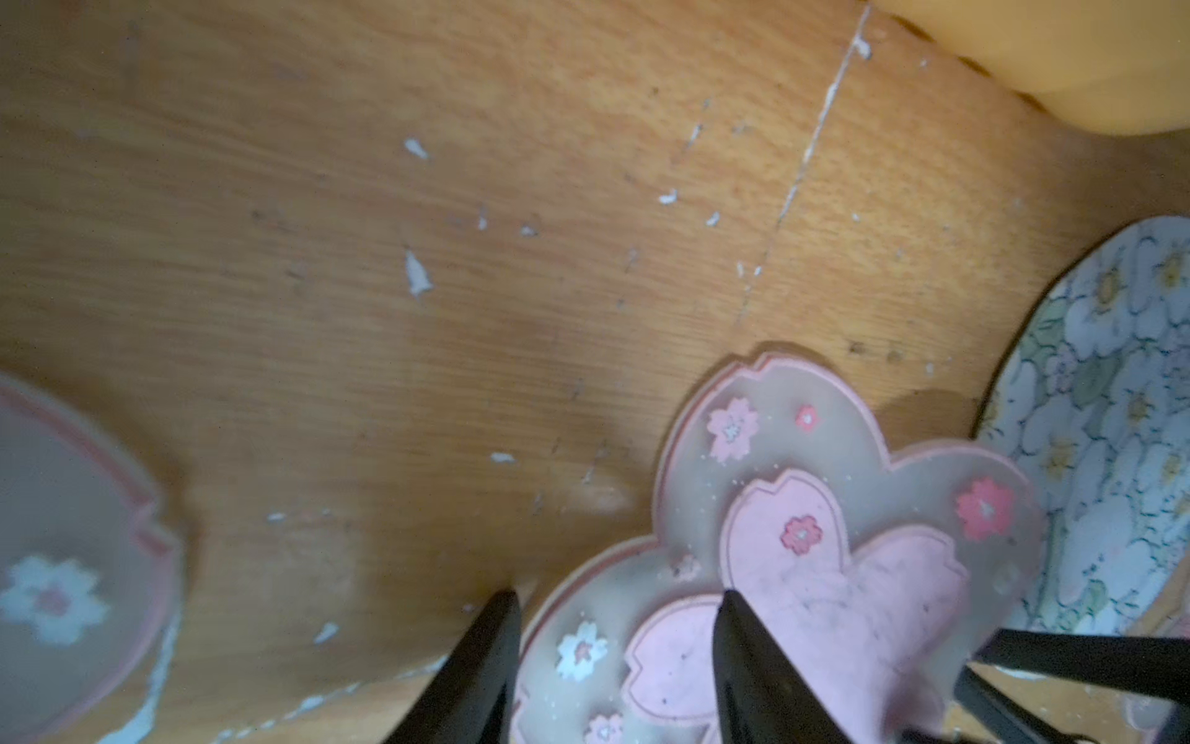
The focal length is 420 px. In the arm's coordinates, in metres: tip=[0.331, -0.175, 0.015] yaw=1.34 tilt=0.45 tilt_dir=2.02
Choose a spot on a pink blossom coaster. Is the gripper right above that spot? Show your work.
Pink blossom coaster: pixel (877, 551)
Spot straight below the gripper: (590, 587)
Error right in the picture ≈ 0.088 m
Error up in the picture ≈ -0.006 m (measured in the arm's xy plane; from this camera angle, the point appears above the landing spot)
Picture right, in the arm's axes = (cos(yaw), sin(yaw)) = (cos(1.34), sin(1.34)) = (0.229, 0.973)
Picture up, in the arm's axes = (-sin(yaw), cos(yaw)) = (-0.973, 0.229)
Move = error right · picture right + error up · picture up = 0.088 · (0.229, 0.973) + (-0.006) · (-0.973, 0.229) = (0.026, 0.084) m
Goal = tip + move = (0.331, -0.175) + (0.026, 0.084) = (0.357, -0.091) m
Distance to move = √(0.026² + 0.084²) = 0.088 m
Lined up (within 0.02 m)? 0.088 ≥ 0.02, so no
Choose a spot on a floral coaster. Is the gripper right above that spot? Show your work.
Floral coaster: pixel (1088, 407)
Spot straight below the gripper: (590, 587)
Error right in the picture ≈ 0.190 m
Error up in the picture ≈ 0.025 m
Picture right, in the arm's axes = (cos(yaw), sin(yaw)) = (cos(1.34), sin(1.34)) = (0.229, 0.973)
Picture up, in the arm's axes = (-sin(yaw), cos(yaw)) = (-0.973, 0.229)
Move = error right · picture right + error up · picture up = 0.190 · (0.229, 0.973) + 0.025 · (-0.973, 0.229) = (0.019, 0.191) m
Goal = tip + move = (0.331, -0.175) + (0.019, 0.191) = (0.350, 0.016) m
Distance to move = √(0.019² + 0.191²) = 0.192 m
Lined up (within 0.02 m)? 0.192 ≥ 0.02, so no
